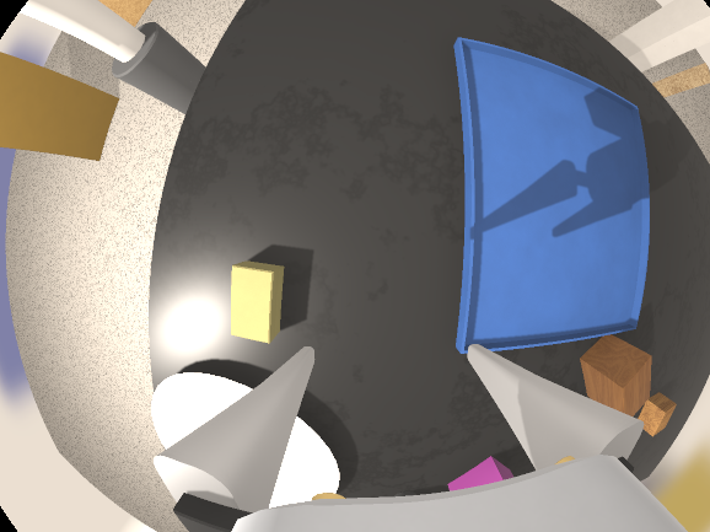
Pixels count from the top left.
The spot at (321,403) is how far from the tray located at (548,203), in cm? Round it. 31 centimetres
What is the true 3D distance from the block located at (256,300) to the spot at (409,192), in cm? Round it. 16 centimetres
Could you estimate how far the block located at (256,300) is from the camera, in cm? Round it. 21 centimetres
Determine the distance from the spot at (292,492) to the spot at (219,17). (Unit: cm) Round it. 194 centimetres
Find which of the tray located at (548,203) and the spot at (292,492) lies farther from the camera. the spot at (292,492)
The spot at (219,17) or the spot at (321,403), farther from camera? the spot at (219,17)
